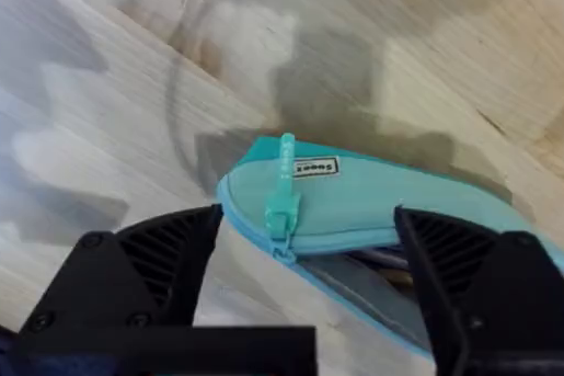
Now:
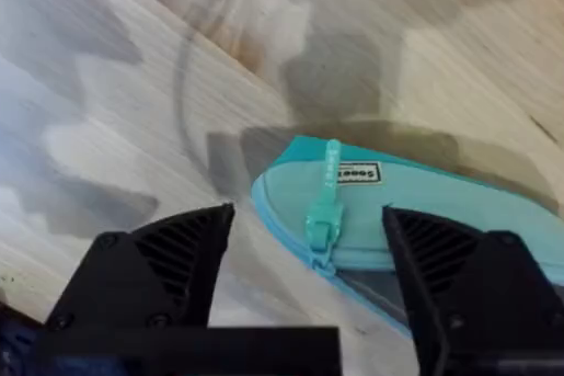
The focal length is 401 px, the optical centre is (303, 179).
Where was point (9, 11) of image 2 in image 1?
out of view
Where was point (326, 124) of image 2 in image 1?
[288, 125]
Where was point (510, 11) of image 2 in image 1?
[453, 13]
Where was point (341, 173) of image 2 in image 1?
[301, 168]
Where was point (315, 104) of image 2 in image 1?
[276, 106]
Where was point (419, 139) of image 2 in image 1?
[377, 136]
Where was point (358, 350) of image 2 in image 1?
[331, 344]
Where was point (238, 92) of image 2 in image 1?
[201, 96]
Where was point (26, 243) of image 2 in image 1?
out of view
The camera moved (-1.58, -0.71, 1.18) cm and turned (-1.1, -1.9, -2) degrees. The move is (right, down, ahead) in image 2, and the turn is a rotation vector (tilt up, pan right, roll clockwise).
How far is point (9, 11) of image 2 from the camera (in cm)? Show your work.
In image 1: out of view, so can't triangulate
Depth ≈ 24.6 cm
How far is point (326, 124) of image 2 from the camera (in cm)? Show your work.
In image 1: (288, 125)
Lens distortion: small
With the camera's turn undone = (288, 125) rotated by (1.1, 1.9, 2) degrees = (303, 117)
Parallax in x = 303 − 326 = -23 px
Pixels from centre = 303 − 303 = 0 px
Depth = (focal length × move right − pixels from centre × move ahead) / parallax = (401 × (-1.58) − 0 × 1.18) / (-23) = (-633.58 − 0) / (-23) = -633.58 / (-23) = 27.5 cm
